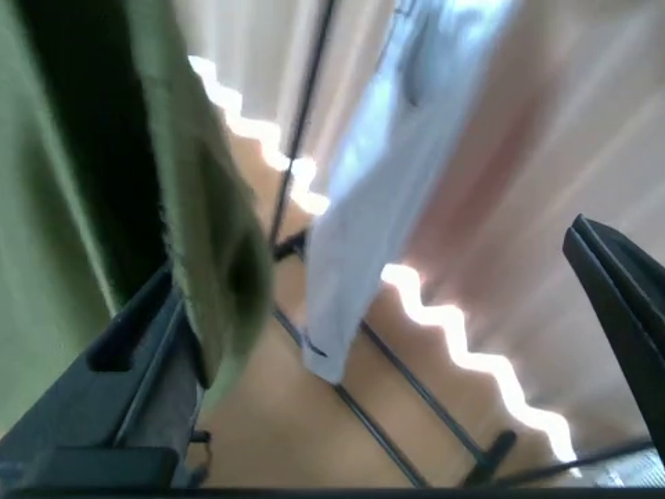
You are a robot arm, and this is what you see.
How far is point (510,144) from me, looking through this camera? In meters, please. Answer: 0.777
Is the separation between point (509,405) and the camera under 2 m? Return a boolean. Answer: True
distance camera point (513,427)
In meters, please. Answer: 1.025
